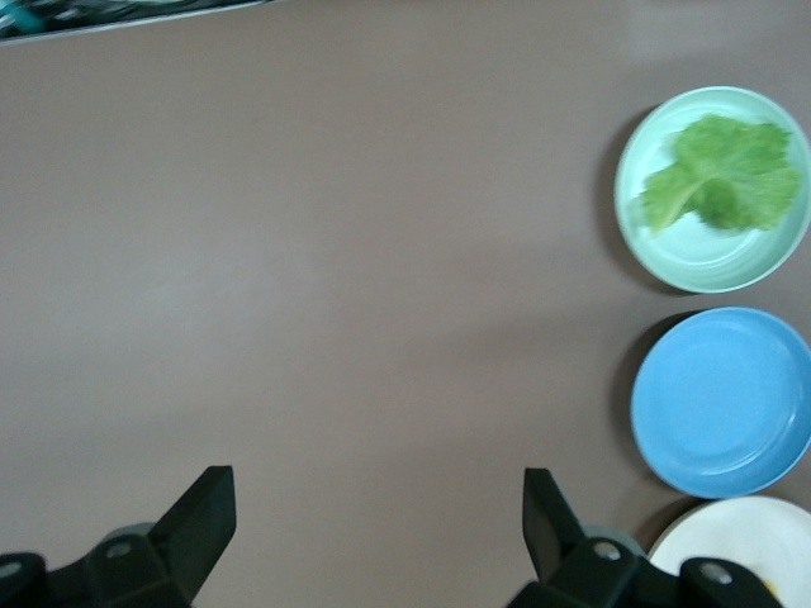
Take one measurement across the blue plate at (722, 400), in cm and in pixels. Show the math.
Physical span ≈ 19.7 cm
Edges: (720, 308), (720, 498)
Span in pixels = 498 - 308 = 190 px
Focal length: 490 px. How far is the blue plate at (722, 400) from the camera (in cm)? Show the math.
Distance from the camera = focal length * physical span / span in pixels = 490 * 19.7 / 190 = 50.8 cm
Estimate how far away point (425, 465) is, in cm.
51.3
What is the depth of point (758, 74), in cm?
49.0
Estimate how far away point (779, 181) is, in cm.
46.7
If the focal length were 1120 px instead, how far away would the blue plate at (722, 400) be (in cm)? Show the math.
Distance from the camera = focal length * physical span / span in pixels = 1120 * 19.7 / 190 = 116.1 cm
